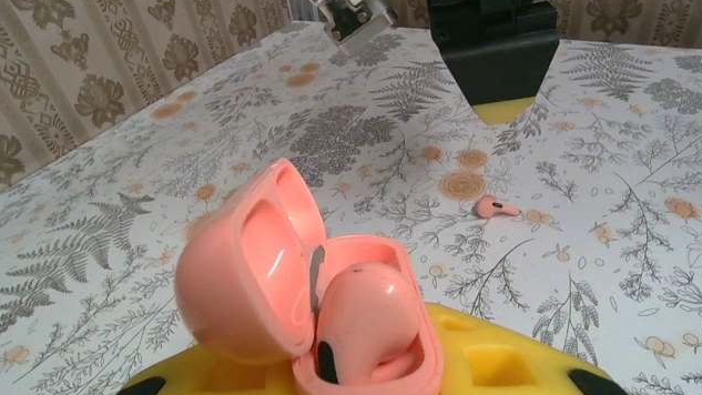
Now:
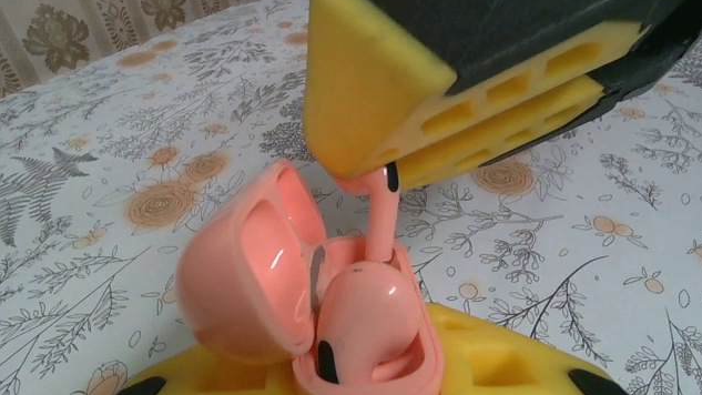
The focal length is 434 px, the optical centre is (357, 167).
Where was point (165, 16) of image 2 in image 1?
[183, 68]
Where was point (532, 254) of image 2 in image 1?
[481, 242]
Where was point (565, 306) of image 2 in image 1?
[501, 275]
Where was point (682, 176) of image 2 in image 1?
[595, 175]
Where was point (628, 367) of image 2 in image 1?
[539, 310]
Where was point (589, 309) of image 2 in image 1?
[518, 275]
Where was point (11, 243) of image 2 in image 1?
[108, 267]
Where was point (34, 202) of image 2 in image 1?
[116, 236]
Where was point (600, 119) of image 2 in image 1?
[539, 132]
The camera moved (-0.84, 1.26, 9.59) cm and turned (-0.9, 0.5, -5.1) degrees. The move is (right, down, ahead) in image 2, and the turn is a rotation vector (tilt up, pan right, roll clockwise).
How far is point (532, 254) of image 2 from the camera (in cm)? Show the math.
Same point in image 1: (481, 242)
Lens distortion: small
Without the rotation = (481, 242) rotated by (0.9, -0.5, 5.1) degrees = (470, 245)
Disparity in x = 470 - 532 = -62 px
Pixels from centre = 470 - 357 = 113 px
Depth = (focal length * move right - pixels from centre * move ahead) / disparity = (434 * (-0.84) - 113 * 9.59) / (-62) = (-364.56 - 1083.67) / (-62) = -1448.23 / (-62) = 23.4 cm
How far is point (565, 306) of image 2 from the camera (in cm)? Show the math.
Same point in image 1: (501, 275)
Lens distortion: small
Without the rotation = (501, 275) rotated by (0.9, -0.5, 5.1) degrees = (486, 280)
Disparity in x = 486 - 565 = -79 px
Pixels from centre = 486 - 357 = 129 px
Depth = (focal length * move right - pixels from centre * move ahead) / disparity = (434 * (-0.84) - 129 * 9.59) / (-79) = (-364.56 - 1237.11) / (-79) = -1601.67 / (-79) = 20.3 cm
